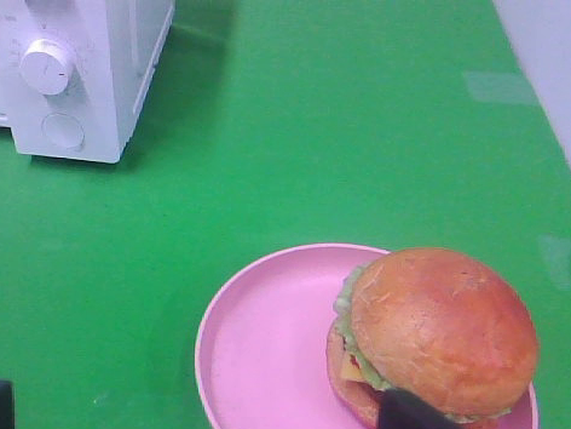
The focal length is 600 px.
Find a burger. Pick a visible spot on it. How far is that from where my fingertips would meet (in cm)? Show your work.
Where the fingertips would meet: pixel (203, 426), depth ≈ 12.0 cm
Burger: pixel (438, 320), depth ≈ 31.1 cm
Forward = object depth − fingertip depth = 31.1 − 12.0 = 19.1 cm
Right of the fingertips ≈ 12.0 cm
Down from the fingertips ≈ -0.5 cm
Total distance = √(forward² + right² + down²) = √(19.1² + 12.0² + (-0.5)²) = 22.6 cm
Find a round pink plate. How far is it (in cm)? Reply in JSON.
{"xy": [263, 365], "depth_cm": 40.3}
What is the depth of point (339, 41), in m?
0.680
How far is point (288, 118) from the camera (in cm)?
58.8
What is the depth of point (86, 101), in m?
0.475
